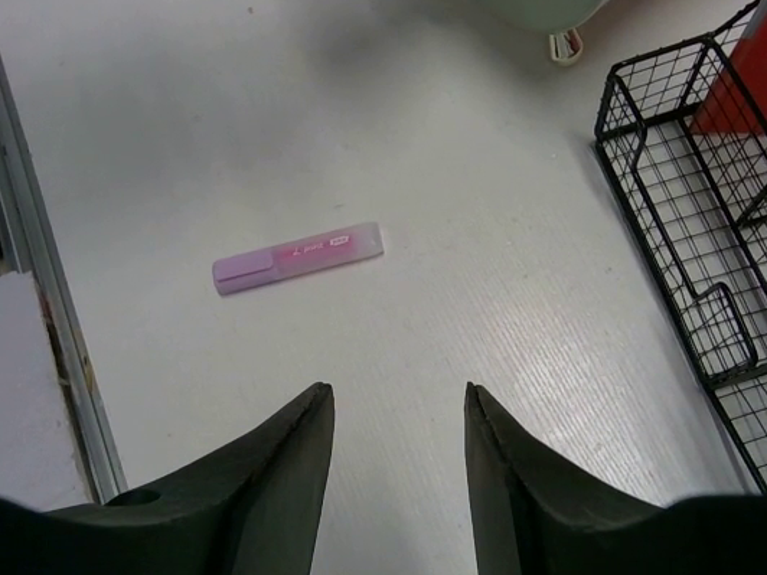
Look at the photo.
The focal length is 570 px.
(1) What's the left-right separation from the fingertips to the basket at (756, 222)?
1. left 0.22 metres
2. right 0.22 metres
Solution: 2. right 0.22 metres
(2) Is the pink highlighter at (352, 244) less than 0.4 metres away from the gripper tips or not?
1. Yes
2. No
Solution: 1. Yes
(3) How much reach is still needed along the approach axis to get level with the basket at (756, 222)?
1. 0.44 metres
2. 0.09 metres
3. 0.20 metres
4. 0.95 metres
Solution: 3. 0.20 metres
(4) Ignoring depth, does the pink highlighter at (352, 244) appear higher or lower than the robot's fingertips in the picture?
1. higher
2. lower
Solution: 1. higher
